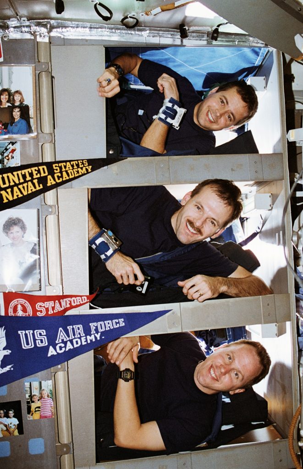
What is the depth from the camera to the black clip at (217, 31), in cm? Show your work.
Edge pixels: (223, 22), (211, 40)
True size across the line of sight: about 14.4 cm
Size in the image = sqrt((223 - 211)^2 + (40 - 22)^2) = 22 px
Focal length: about 370 px
Depth = focal length * true size / size in the image = 370 * 14.4 / 22 = 242.2 cm
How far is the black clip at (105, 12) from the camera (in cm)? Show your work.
Edge pixels: (94, 3), (111, 19)
True size across the line of sight: about 14.8 cm
Size in the image = sqrt((111 - 94)^2 + (19 - 3)^2) = 23 px
Depth = focal length * true size / size in the image = 370 * 14.8 / 23 = 238.1 cm
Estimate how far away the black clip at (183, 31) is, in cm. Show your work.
Edge pixels: (182, 23), (184, 39)
True size across the line of sight: about 10.9 cm
Size in the image = sqrt((184 - 182)^2 + (39 - 23)^2) = 16 px
Depth = focal length * true size / size in the image = 370 * 10.9 / 16 = 252.1 cm
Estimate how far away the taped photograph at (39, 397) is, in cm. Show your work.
Edge pixels: (38, 380), (37, 419)
True size across the line of sight: about 23.4 cm
Size in the image = sqrt((38 - 37)^2 + (419 - 380)^2) = 39 px
Depth = focal length * true size / size in the image = 370 * 23.4 / 39 = 222.0 cm
